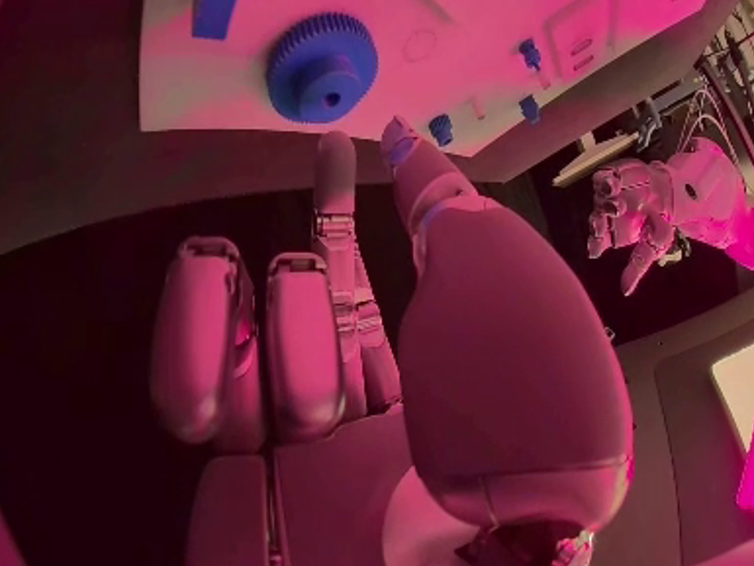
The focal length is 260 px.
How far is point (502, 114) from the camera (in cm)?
28.9
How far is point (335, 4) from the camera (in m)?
0.097
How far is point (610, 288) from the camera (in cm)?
232.5
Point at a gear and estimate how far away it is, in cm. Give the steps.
Location: (322, 63)
Opposite edges: (321, 14), (321, 122)
Apparent span = 122 - 14 = 108 px
Real span ≈ 4.5 cm
Distance = focal length × real span / apparent span = 260 × 4.5 / 108 = 10.8 cm
